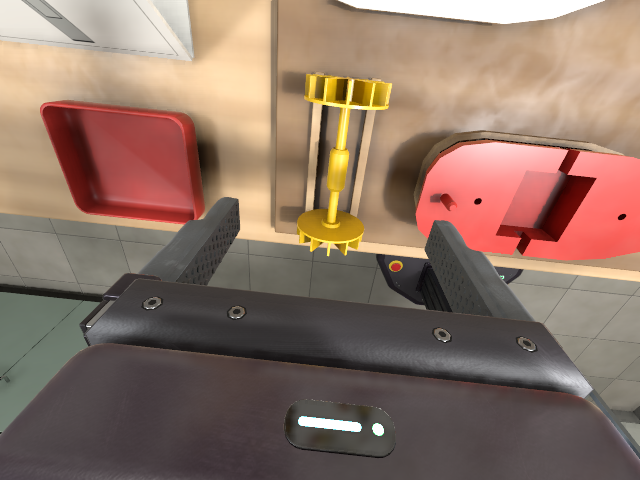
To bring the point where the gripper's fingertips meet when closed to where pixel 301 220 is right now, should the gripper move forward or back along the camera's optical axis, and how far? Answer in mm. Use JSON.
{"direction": "forward", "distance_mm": 112}

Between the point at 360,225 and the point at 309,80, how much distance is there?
132 mm

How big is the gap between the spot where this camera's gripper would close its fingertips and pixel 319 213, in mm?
130

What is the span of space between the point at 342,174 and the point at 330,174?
10mm

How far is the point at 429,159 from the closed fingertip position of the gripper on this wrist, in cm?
15.2

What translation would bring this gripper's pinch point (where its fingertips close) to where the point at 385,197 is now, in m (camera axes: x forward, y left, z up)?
(0.131, -0.059, 0.035)

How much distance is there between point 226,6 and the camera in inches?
9.20

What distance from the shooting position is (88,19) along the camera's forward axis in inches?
8.25

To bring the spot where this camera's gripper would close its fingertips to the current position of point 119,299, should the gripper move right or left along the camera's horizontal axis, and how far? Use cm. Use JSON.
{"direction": "left", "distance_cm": 5.7}

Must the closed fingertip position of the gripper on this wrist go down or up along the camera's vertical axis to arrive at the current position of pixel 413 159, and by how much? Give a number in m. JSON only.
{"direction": "up", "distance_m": 0.067}

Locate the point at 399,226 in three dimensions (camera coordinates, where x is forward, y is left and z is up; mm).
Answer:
(311, -86, 15)

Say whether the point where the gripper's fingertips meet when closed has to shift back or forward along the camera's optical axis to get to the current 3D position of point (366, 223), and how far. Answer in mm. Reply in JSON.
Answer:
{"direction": "forward", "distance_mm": 148}

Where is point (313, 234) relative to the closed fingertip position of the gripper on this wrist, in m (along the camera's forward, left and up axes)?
(0.092, 0.014, -0.004)

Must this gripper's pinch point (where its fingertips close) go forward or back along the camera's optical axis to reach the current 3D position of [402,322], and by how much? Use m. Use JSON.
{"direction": "back", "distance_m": 0.090}

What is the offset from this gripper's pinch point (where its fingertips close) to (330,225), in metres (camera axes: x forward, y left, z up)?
(0.104, -0.002, 0.005)

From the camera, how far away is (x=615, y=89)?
0.235 m

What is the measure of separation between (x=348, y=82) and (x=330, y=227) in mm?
120

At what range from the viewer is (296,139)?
270 mm

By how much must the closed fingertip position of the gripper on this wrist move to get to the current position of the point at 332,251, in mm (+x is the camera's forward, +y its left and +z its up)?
(1148, -49, -61)

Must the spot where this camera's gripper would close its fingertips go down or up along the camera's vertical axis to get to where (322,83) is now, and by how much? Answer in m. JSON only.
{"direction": "up", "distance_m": 0.102}
